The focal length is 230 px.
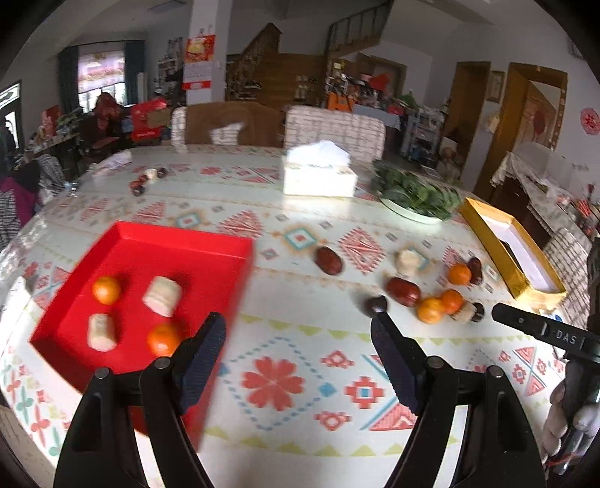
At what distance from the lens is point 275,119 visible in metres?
0.825

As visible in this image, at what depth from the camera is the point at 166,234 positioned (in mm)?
279

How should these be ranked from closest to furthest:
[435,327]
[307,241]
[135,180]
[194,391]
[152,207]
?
[194,391], [435,327], [307,241], [152,207], [135,180]

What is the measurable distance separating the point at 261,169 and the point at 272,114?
461mm

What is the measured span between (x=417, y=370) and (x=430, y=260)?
1.049ft

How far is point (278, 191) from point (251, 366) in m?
0.340

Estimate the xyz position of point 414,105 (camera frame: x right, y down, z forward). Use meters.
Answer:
(2.146, -2.745, 3.244)

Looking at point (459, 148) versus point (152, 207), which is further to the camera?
point (459, 148)

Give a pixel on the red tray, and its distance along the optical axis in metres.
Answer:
[149, 255], 0.274 metres

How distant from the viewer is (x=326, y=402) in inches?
6.79

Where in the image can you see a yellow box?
(506, 251)

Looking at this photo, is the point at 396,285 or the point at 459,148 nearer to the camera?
the point at 396,285

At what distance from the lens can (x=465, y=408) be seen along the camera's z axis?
156 millimetres

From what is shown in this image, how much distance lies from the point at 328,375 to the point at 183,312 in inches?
6.40

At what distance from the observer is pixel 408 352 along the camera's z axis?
77mm

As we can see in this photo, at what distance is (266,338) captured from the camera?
0.217 metres

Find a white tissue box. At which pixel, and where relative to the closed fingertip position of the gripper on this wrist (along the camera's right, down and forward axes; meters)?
(319, 173), offset (0.038, -0.183, 0.279)

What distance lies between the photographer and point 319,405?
0.170m

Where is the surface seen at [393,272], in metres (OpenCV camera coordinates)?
(0.134, 0.027, 0.306)

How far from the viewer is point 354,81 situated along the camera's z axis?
7.769 feet
